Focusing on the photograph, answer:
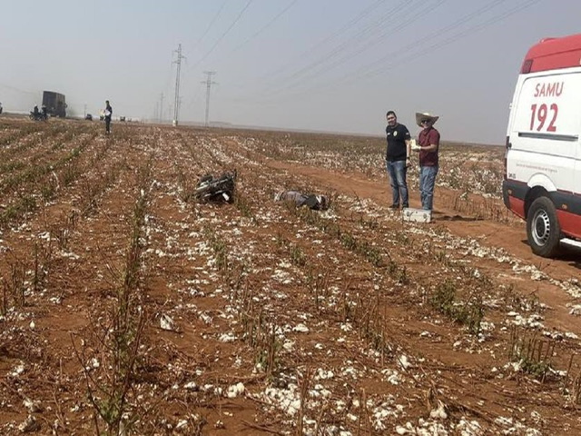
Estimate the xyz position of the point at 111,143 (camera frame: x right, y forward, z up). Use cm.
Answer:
(-933, 2873, 390)

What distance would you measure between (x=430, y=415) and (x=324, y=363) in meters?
1.08

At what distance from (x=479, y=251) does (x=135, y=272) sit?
5997mm

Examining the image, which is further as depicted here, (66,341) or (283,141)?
(283,141)

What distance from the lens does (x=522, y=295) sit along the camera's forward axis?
7.11 meters

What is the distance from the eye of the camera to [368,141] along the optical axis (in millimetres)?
75750

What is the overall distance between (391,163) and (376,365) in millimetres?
8982

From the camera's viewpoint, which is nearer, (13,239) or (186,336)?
(186,336)

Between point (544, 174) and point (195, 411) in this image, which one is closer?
point (195, 411)

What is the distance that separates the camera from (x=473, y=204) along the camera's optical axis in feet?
51.3

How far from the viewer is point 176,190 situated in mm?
14242

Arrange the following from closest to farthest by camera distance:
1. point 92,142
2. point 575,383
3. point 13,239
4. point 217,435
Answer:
1. point 217,435
2. point 575,383
3. point 13,239
4. point 92,142

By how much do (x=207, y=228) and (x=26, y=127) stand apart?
3222 cm

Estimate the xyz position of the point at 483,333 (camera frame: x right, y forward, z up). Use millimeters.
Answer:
(1992, 5699, -1195)

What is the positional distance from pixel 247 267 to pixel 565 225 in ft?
16.6

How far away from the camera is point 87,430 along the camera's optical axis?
11.6 ft

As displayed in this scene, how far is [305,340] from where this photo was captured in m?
5.27

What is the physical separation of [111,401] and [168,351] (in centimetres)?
136

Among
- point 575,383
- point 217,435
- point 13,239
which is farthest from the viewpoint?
point 13,239

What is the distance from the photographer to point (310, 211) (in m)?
12.0

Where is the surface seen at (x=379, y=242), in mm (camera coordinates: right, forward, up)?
(1562, 9742, -441)

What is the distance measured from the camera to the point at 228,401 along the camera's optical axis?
13.4 feet

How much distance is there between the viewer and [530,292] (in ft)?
24.3
